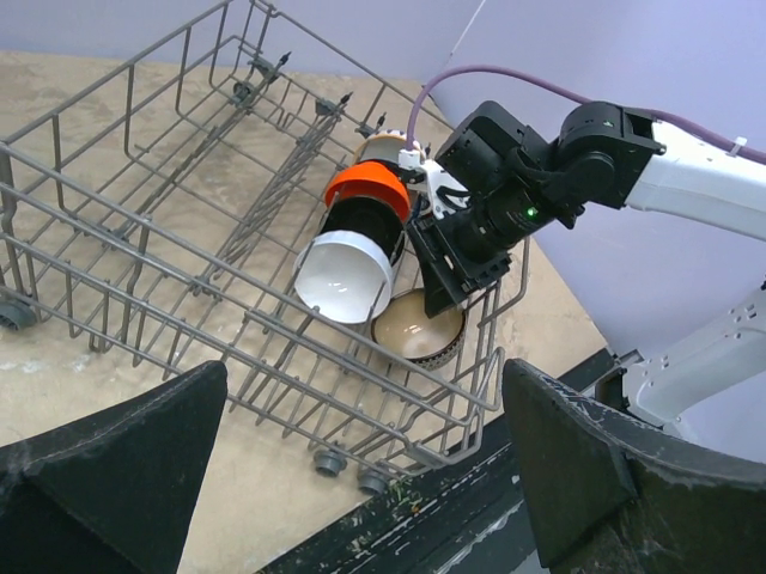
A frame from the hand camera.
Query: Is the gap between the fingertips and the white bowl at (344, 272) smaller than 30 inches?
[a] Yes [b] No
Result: a
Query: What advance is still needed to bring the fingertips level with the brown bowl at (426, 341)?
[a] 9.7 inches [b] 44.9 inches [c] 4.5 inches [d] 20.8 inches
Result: a
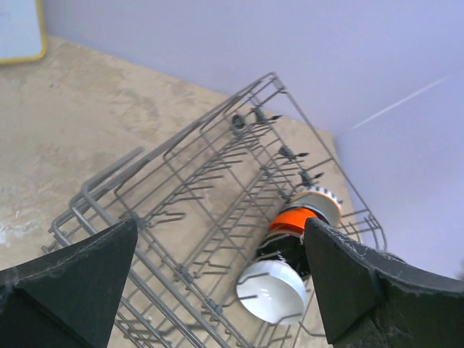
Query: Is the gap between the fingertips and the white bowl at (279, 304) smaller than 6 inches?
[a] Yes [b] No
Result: b
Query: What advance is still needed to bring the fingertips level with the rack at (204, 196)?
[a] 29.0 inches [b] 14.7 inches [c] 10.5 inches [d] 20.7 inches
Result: c
